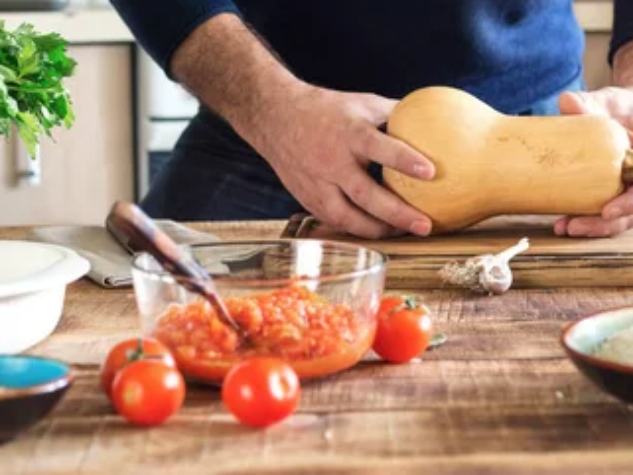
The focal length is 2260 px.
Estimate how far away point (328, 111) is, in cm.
196.7
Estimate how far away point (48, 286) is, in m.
1.541
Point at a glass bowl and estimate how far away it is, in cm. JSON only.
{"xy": [267, 306], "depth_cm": 146.4}
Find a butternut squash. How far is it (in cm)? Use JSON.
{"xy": [509, 160], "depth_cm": 192.1}
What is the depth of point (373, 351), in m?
1.537
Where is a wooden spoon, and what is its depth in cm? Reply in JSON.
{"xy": [170, 259], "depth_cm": 143.6}
